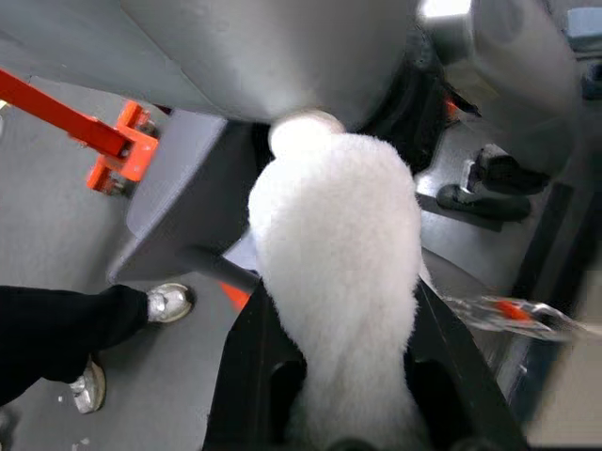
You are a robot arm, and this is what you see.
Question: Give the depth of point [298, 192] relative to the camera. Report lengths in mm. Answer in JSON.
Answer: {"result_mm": 66}

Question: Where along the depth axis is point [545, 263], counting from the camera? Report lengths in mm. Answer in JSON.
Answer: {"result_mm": 656}

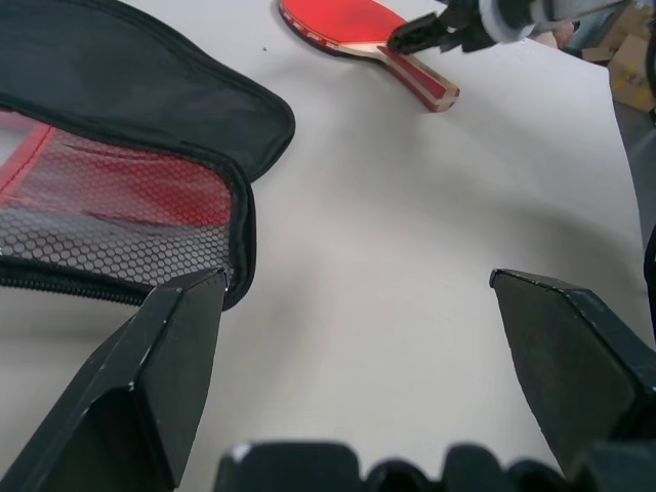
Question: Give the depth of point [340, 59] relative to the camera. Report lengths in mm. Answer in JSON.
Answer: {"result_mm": 356}

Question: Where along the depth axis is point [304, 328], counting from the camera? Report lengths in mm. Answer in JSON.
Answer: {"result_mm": 187}

